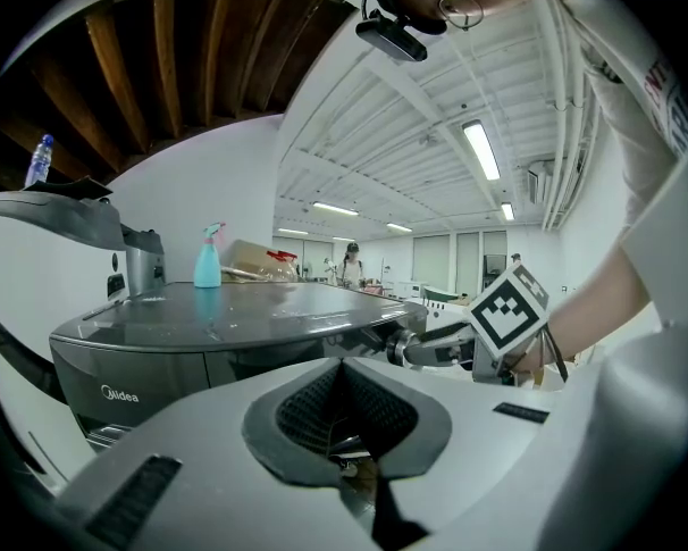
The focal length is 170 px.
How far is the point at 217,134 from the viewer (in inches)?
41.04

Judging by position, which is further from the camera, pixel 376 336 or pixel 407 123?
pixel 407 123

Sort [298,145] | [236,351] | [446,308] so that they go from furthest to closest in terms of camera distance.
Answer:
1. [446,308]
2. [298,145]
3. [236,351]

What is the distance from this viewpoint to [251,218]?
1.516 m

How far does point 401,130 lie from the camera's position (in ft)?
5.472

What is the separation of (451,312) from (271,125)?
371.2 cm

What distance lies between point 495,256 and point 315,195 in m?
5.545

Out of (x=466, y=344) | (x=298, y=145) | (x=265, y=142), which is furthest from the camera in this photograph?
(x=298, y=145)

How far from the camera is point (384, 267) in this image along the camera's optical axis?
5.557 meters

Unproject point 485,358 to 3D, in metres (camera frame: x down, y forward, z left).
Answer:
(0.087, 0.140, -0.148)

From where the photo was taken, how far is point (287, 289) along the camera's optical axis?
1.731ft

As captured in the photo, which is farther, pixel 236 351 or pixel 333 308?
pixel 333 308

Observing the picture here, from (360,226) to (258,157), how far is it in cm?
402.0

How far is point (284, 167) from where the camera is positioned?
2619mm

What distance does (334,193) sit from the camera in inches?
145.99

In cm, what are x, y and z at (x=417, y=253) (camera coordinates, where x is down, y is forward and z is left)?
(-68.0, 515.8, -231.4)

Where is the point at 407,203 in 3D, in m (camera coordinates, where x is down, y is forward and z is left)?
(-1.703, 3.772, -1.501)

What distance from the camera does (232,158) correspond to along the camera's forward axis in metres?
1.209

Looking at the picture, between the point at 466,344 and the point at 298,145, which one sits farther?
the point at 298,145

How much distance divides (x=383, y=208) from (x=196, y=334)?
4672 millimetres

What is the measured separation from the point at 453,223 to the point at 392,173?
9.773 feet

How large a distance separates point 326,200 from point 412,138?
8.796 ft

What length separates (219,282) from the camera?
0.461m
